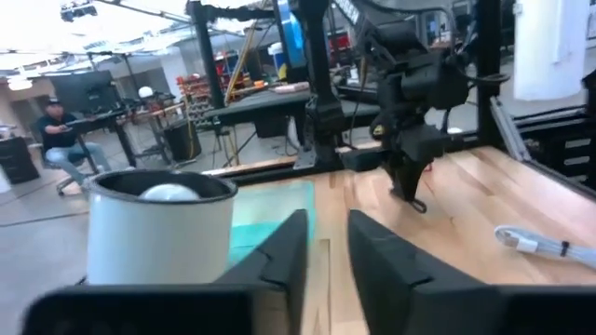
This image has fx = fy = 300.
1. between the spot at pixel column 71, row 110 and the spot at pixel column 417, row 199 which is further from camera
The spot at pixel column 71, row 110
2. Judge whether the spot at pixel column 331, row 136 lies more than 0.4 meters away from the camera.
Yep
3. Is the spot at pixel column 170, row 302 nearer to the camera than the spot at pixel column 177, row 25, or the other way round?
The spot at pixel column 170, row 302
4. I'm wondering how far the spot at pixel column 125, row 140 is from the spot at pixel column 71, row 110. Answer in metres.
0.605 meters
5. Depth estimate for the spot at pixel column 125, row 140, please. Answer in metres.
3.576 meters
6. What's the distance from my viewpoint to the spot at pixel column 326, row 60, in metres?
0.622 meters
